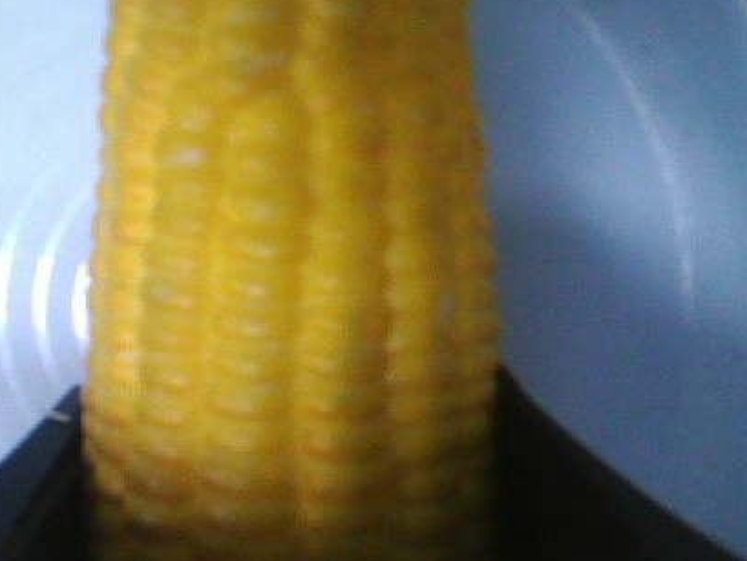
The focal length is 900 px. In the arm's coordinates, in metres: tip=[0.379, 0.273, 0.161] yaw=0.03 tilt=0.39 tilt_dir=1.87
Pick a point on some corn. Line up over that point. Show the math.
Corn: at (293, 353)
Spot straight below the gripper: (296, 447)
Gap right in the image ≈ 0.002 m
Gap up in the image ≈ 0.016 m
Image right, in the arm's axes = (cos(yaw), sin(yaw)) = (cos(0.03), sin(0.03)) = (1.000, 0.030)
Image up, in the arm's axes = (-sin(yaw), cos(yaw)) = (-0.030, 1.000)
Move = gap right · image right + gap up · image up = 0.002 · (1.000, 0.030) + 0.016 · (-0.030, 1.000) = (0.002, 0.016) m
Target = tip + move = (0.379, 0.273) + (0.002, 0.016) = (0.381, 0.289) m
Length of the move = √(0.002² + 0.016²) = 0.016 m
Lined up before moving (within 0.02 m)? 0.016 < 0.02, so yes
